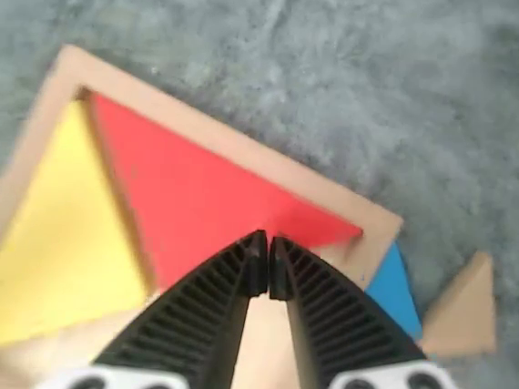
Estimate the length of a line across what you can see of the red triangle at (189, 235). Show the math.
Real span ≈ 4.8 cm
Edges: (162, 289), (228, 160)
Apparent span = √((228 − 162)² + (289 − 160)²) = 145 px
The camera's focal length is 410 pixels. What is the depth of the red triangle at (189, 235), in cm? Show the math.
Distance from the camera = focal length × real span ÷ apparent span = 410 × 4.8 ÷ 145 = 13.6 cm
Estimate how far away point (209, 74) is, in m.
0.140
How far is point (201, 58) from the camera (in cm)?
13.9
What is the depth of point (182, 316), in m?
0.090
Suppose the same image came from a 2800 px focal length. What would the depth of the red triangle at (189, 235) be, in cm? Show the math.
Distance from the camera = focal length × real span ÷ apparent span = 2800 × 4.8 ÷ 145 = 92.7 cm
